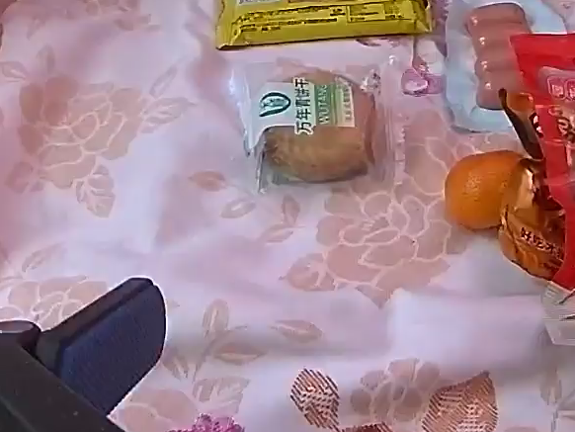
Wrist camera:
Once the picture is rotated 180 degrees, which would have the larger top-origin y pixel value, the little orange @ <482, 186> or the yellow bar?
the yellow bar
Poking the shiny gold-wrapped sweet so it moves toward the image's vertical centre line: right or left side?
right
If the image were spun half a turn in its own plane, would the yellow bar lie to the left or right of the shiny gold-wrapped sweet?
right
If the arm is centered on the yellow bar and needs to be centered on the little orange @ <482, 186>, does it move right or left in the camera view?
right
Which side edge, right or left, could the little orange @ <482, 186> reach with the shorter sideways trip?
right
